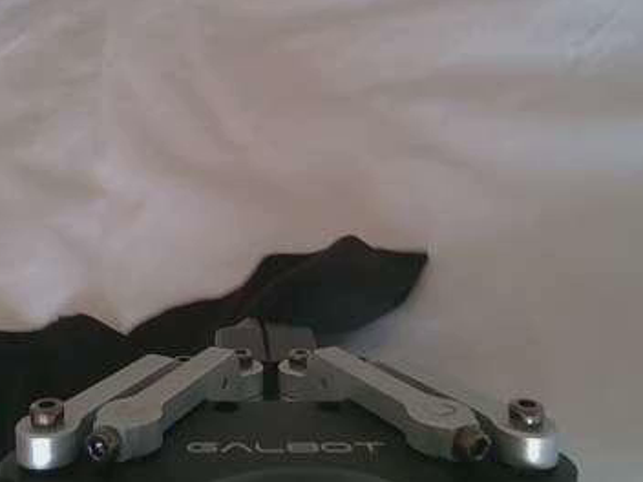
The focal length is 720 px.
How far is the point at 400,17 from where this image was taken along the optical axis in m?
0.409

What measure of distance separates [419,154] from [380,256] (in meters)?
0.071

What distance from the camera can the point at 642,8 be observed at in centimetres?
31.6

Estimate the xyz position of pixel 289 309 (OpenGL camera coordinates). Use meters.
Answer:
(-0.011, -0.023, -0.247)

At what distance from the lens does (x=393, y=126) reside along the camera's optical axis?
342 mm

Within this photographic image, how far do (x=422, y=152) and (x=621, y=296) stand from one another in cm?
11.6

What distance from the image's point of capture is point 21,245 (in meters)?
0.430

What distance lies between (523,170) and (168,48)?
33.2cm

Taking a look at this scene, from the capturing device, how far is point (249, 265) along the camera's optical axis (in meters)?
0.319

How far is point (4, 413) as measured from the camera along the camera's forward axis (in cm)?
31.7

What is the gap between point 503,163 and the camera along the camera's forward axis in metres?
0.294

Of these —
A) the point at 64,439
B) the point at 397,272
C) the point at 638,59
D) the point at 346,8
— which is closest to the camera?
the point at 64,439

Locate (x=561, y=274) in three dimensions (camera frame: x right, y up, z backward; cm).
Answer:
(7.6, -1.0, -24.4)

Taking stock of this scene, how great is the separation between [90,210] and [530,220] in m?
0.260

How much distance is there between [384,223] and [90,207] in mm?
205

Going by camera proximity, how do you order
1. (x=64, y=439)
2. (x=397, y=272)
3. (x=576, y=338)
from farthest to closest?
(x=397, y=272)
(x=576, y=338)
(x=64, y=439)

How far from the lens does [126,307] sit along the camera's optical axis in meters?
0.340

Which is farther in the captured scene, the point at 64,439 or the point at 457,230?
the point at 457,230

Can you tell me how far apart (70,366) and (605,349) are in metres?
0.223

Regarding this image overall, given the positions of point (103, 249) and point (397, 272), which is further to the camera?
point (103, 249)

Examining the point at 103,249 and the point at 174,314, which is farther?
the point at 103,249

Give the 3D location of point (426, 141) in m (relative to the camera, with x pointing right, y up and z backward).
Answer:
(0.046, 0.044, -0.324)

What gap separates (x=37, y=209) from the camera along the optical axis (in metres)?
0.453
